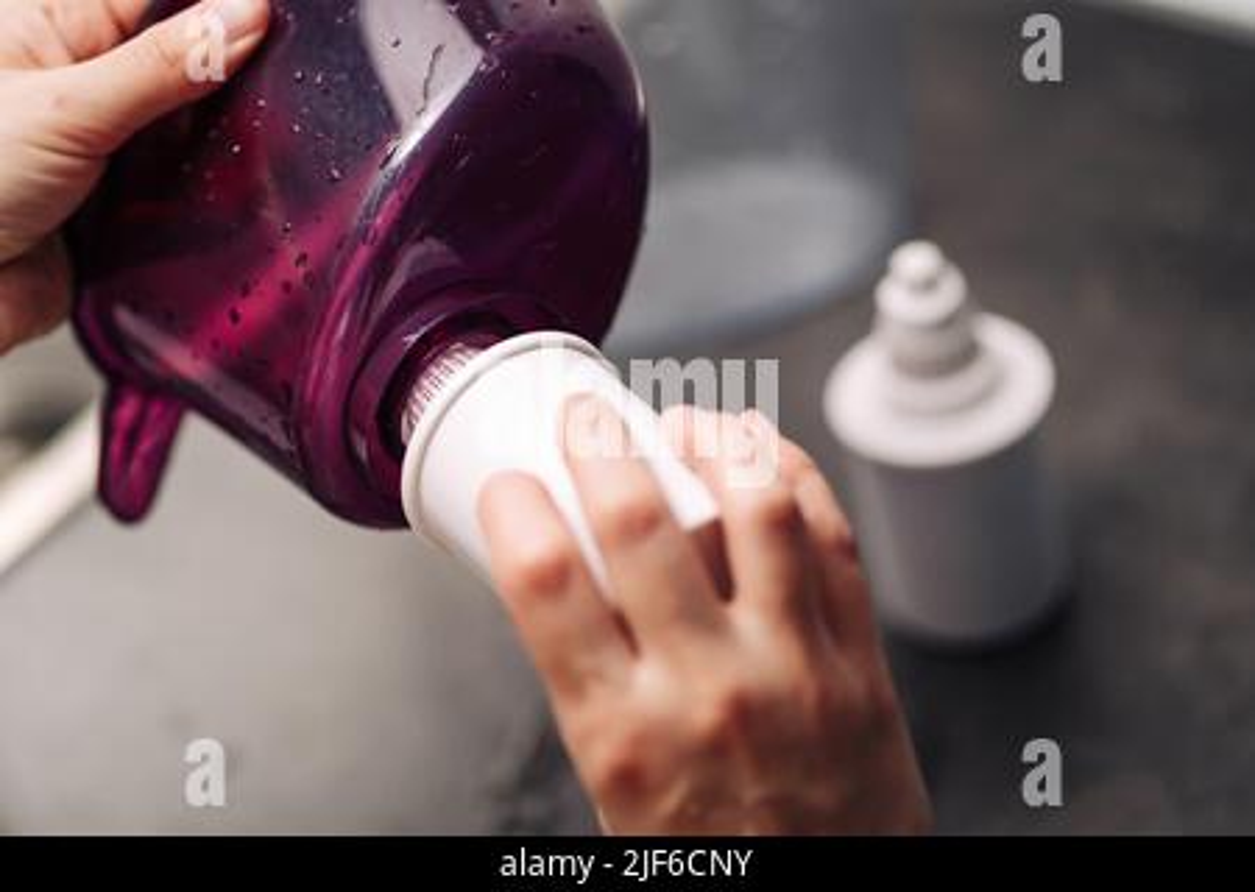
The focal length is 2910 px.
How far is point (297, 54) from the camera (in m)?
0.609
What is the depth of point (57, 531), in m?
0.884
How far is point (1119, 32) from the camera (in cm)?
94.4
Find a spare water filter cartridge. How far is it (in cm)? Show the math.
Location: (949, 461)
Opposite edges: (916, 243), (977, 645)
Apparent span = sqrt((977 - 916)^2 + (645 - 243)^2) = 407 px
Actual span ≈ 10.5 cm
Distance = focal length * actual span / apparent span = 2910 * 10.5 / 407 = 75.1 cm
